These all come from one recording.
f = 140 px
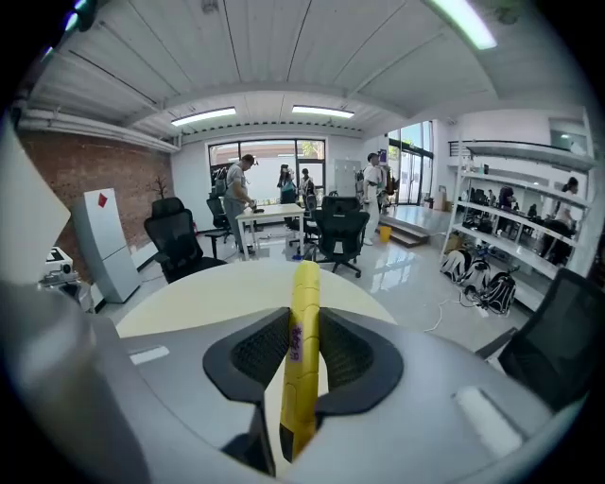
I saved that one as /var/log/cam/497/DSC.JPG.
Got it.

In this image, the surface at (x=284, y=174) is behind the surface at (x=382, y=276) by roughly 1.51 meters.
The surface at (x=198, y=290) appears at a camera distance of 0.49 meters.
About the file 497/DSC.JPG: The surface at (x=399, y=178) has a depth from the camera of 4.80 meters.
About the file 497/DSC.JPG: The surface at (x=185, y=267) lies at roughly 1.24 meters from the camera.
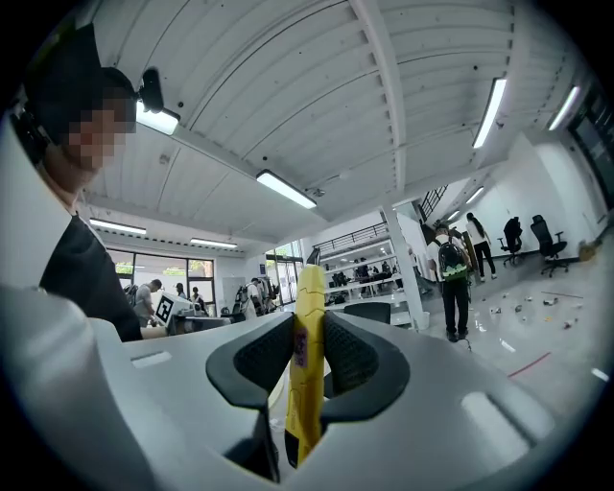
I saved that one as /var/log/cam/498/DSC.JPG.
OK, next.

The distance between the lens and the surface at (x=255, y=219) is 3.26 meters.
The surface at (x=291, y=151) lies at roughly 1.74 meters from the camera.
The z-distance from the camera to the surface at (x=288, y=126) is 1.38 meters.
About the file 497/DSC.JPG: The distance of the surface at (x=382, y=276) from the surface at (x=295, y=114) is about 3.95 meters.
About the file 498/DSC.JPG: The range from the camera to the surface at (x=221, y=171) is 1.75 meters.
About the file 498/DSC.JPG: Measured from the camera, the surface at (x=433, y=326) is 1.86 meters away.
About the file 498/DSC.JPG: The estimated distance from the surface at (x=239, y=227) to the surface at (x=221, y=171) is 1.92 meters.
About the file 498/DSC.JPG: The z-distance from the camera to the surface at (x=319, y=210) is 3.44 meters.
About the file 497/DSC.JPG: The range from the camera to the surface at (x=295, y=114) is 2.86 meters.
